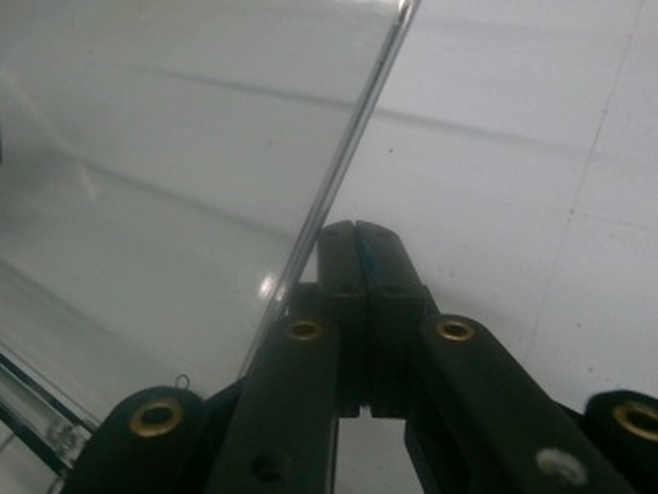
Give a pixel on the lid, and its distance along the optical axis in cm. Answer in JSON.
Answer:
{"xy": [151, 145], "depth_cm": 21.6}

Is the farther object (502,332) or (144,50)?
(144,50)

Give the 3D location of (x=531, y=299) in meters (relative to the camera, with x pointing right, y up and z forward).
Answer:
(0.060, -0.015, 0.133)

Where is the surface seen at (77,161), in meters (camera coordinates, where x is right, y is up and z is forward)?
(-0.127, 0.043, 0.220)

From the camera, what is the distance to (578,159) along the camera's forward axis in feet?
0.528

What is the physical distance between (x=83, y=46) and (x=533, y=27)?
282 mm

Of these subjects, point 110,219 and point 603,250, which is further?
point 110,219

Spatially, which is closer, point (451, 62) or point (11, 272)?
point (11, 272)

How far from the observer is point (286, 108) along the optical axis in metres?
0.213

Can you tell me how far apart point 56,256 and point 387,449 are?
0.152m

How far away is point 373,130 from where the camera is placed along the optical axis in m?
0.191

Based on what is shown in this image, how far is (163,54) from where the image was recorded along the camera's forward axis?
10.67 inches

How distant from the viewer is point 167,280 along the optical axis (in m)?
0.163

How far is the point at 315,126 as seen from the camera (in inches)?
7.88

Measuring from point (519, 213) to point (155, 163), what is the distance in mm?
158

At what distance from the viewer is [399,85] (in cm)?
20.7

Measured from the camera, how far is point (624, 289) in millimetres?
130

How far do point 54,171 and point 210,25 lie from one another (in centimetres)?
13.5
